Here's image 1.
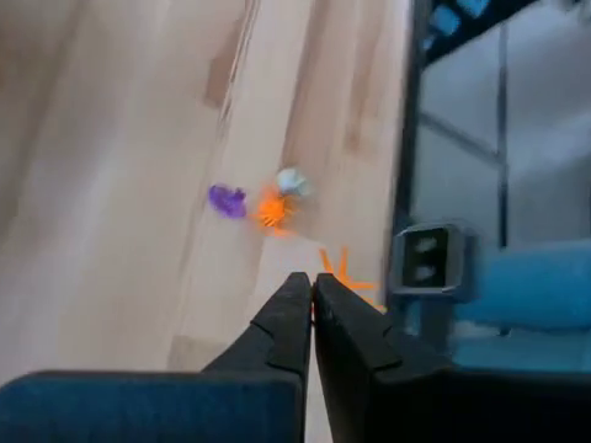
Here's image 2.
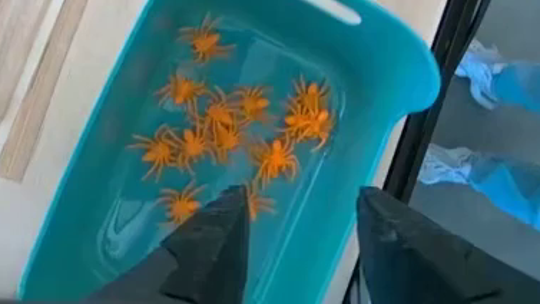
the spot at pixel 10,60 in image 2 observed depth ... 254 mm
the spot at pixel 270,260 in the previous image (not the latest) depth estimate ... 231 mm
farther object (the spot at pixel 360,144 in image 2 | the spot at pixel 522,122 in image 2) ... The spot at pixel 522,122 in image 2
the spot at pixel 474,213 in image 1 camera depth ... 1753 mm
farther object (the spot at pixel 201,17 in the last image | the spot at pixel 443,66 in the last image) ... The spot at pixel 443,66 in the last image
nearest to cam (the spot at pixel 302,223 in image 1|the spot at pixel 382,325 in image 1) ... The spot at pixel 382,325 in image 1
